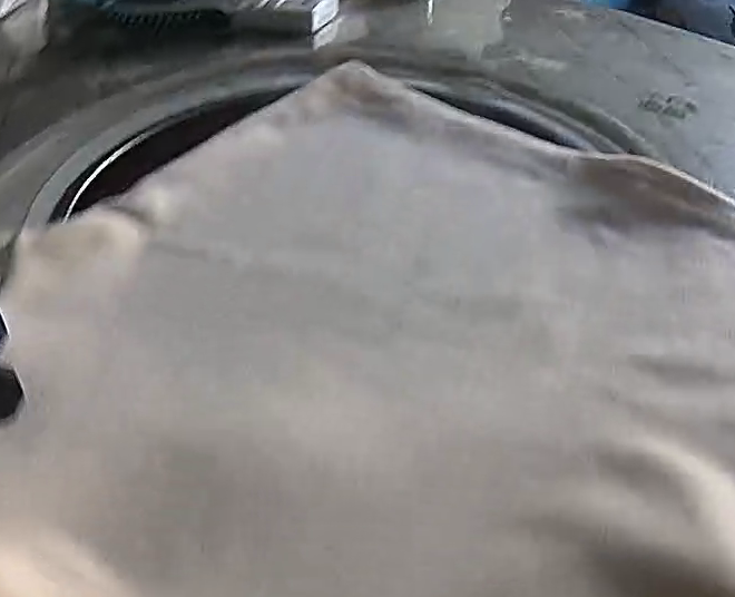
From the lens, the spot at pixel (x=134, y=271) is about 29.2 cm away.
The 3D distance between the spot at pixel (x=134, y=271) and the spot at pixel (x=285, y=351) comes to 7.4 cm.
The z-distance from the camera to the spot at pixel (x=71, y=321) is 26.6 cm.
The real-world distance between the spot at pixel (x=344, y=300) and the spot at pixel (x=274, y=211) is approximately 6.5 cm.
